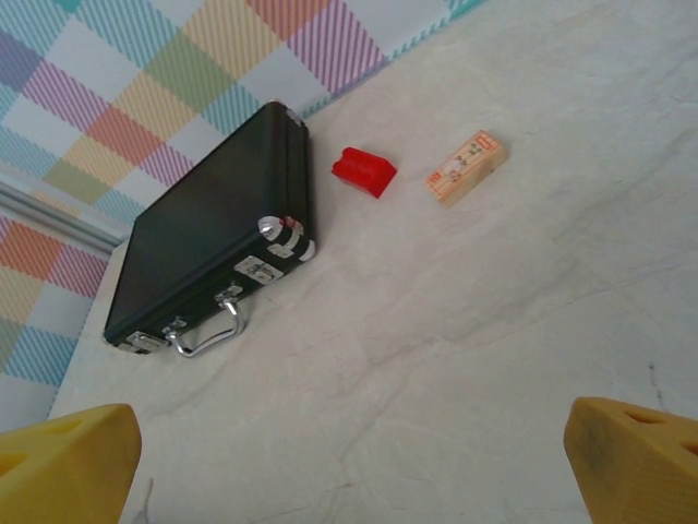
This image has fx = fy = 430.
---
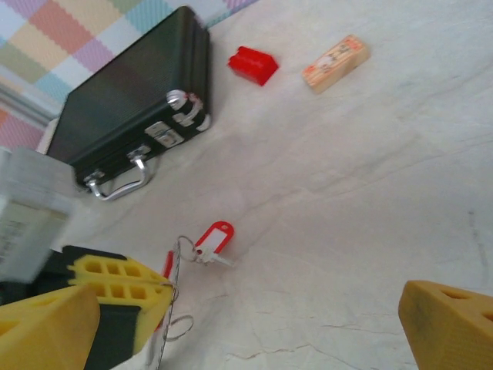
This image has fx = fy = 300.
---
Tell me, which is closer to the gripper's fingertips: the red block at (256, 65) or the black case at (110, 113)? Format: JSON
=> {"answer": "red block"}
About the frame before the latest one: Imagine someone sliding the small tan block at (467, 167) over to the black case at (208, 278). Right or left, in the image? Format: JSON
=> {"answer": "left"}
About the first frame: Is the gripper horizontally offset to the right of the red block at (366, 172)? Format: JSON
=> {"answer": false}
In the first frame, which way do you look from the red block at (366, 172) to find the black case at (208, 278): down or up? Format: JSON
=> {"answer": "down"}
